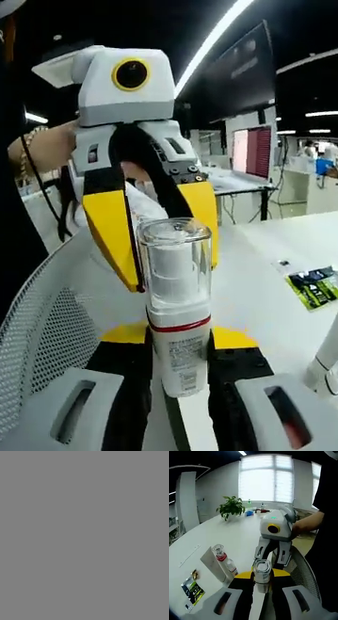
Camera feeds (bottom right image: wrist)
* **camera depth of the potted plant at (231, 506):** 34.0 in.
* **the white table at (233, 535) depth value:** 25.6 in.
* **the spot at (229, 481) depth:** 81.6 in.
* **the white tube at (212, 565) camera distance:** 8.1 in.
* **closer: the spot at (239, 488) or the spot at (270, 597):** The spot at (270, 597).
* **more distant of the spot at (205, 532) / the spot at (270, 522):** The spot at (205, 532).
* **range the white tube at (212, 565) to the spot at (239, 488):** 102.1 in.
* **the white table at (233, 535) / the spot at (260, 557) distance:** 20.4 in.
